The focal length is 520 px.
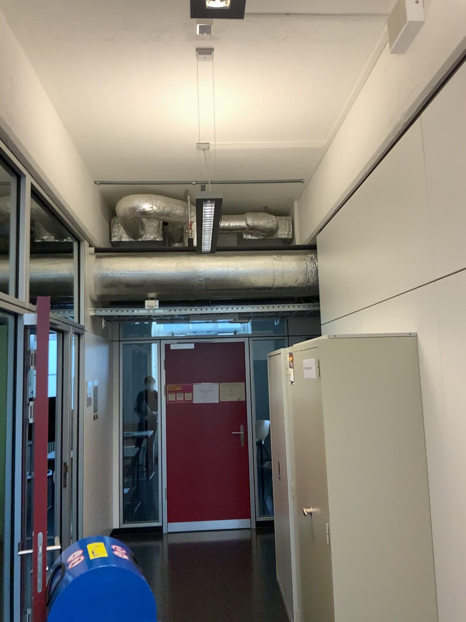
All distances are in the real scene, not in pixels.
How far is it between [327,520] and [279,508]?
1660mm

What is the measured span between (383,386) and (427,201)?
93 cm

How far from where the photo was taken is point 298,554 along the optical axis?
9.58ft

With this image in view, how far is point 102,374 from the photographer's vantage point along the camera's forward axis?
498 cm

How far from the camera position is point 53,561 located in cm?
211

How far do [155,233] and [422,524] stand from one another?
3327mm

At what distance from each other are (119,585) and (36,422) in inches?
28.4

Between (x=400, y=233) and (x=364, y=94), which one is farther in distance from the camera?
(x=364, y=94)

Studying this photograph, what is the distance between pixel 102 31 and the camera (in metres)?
2.77

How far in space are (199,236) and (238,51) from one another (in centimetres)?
110

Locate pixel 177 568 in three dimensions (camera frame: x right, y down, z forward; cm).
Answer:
(-49, 234, 459)

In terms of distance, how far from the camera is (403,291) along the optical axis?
2795 millimetres

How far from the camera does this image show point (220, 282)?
4891mm

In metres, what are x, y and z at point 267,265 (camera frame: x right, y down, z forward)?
(0.33, -0.37, 4.86)

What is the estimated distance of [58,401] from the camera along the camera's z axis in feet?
13.0

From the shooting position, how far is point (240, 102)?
3492 millimetres

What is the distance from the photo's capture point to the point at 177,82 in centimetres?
324

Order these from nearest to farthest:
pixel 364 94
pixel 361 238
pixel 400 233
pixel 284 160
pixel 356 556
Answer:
pixel 356 556 → pixel 400 233 → pixel 364 94 → pixel 361 238 → pixel 284 160

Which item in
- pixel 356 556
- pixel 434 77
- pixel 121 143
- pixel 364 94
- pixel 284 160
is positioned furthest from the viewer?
pixel 284 160

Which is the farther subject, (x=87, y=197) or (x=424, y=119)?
(x=87, y=197)

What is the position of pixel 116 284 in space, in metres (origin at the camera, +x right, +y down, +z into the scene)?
(-1.09, -0.19, 4.90)

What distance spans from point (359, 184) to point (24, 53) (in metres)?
2.18

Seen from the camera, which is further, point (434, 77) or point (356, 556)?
point (356, 556)
